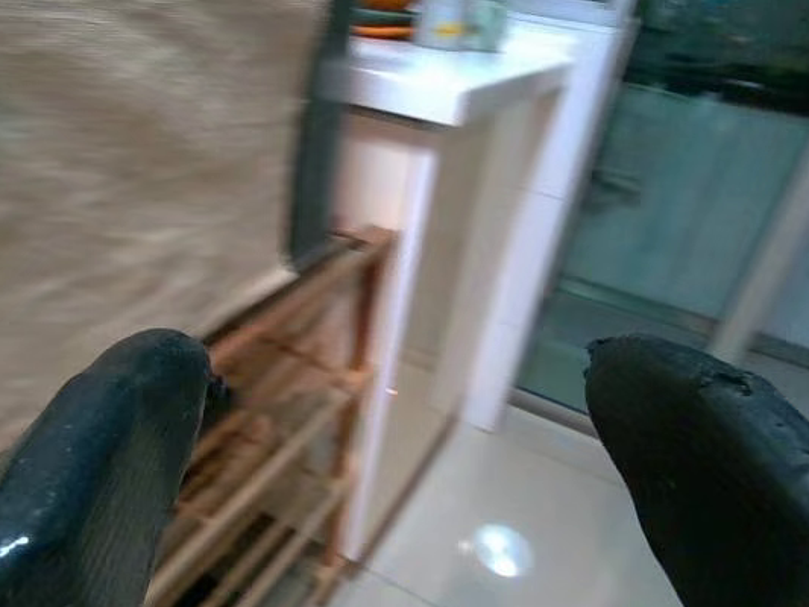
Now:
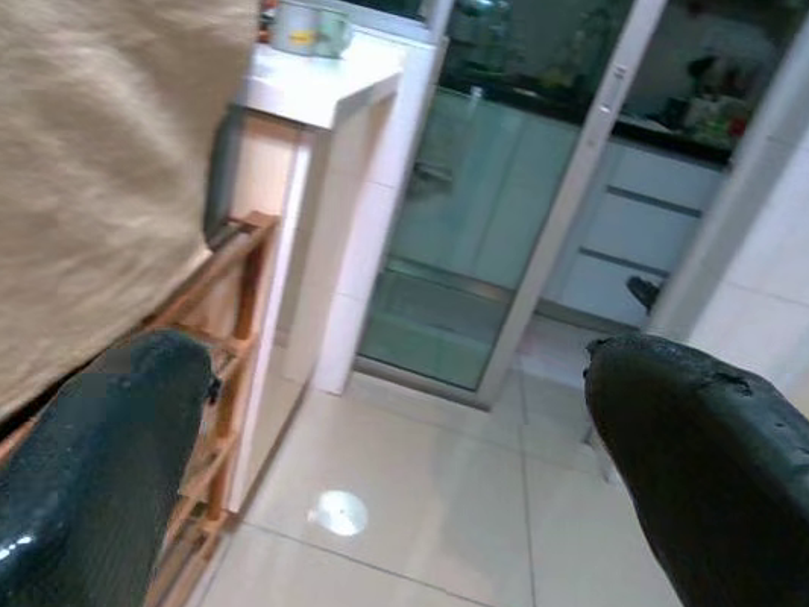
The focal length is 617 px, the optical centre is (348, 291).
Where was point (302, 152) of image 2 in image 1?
[426, 155]
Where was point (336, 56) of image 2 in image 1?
[492, 50]
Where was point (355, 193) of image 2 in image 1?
[513, 205]
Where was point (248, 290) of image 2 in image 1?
[364, 315]
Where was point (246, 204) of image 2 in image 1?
[364, 217]
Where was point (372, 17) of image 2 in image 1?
[541, 3]
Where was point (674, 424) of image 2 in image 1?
on the gripper
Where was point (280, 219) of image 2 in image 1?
[398, 234]
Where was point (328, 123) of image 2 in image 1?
[452, 118]
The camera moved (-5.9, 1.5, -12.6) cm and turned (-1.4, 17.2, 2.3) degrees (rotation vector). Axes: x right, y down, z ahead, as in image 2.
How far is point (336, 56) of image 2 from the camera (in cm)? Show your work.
Same point in image 1: (492, 50)
Lens distortion: small
With the camera's turn undone = (492, 50) rotated by (1.4, -17.2, -2.3) degrees = (295, 36)
Disparity in x = 295 - 336 = -41 px
Pixels from centre = 295 - 348 = -53 px
Depth = (focal length * move right - pixels from centre * move ahead) / disparity = (617 * (-5.9) - (-53) * (-12.6)) / (-41) = (-3640.3 - 667.8) / (-41) = -4308.1 / (-41) = 105.1 cm
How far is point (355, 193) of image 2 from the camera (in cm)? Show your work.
Same point in image 1: (513, 205)
Lens distortion: small
With the camera's turn undone = (513, 205) rotated by (1.4, -17.2, -2.3) degrees = (321, 190)
Disparity in x = 321 - 355 = -34 px
Pixels from centre = 321 - 348 = -27 px
Depth = (focal length * move right - pixels from centre * move ahead) / disparity = (617 * (-5.9) - (-27) * (-12.6)) / (-34) = (-3640.3 - 340.2) / (-34) = -3980.5 / (-34) = 117.1 cm
